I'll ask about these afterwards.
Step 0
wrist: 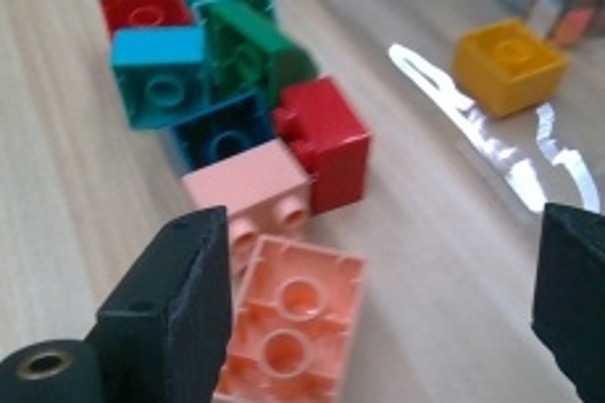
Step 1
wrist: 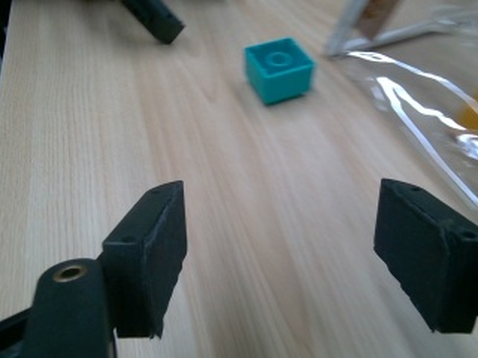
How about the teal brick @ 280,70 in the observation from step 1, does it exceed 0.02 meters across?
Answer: yes
